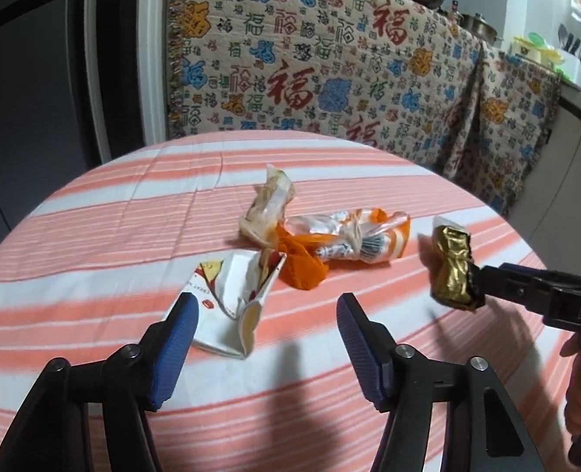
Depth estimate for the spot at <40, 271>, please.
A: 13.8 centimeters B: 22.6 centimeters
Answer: A
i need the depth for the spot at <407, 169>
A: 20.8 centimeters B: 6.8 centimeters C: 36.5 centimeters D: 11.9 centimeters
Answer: C
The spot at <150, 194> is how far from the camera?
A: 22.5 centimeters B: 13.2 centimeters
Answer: A
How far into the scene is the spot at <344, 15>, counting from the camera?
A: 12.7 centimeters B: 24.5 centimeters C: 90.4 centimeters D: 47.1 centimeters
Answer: D
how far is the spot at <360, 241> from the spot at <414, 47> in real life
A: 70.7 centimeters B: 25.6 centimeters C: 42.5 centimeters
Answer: A
